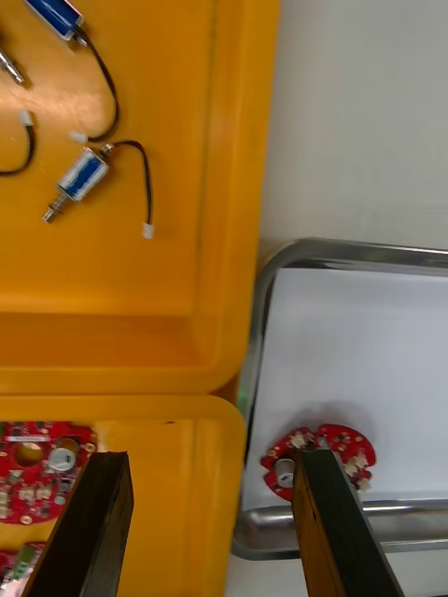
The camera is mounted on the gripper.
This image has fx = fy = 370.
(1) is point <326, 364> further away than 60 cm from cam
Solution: No.
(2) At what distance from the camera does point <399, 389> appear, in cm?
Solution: About 29.8 cm from the camera.
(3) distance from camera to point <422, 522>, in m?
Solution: Close to 0.322 m.
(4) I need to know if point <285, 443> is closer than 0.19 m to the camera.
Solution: No.
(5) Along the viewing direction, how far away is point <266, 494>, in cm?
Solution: It's roughly 30.9 cm from the lens.
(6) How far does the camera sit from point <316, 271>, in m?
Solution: Roughly 0.259 m.
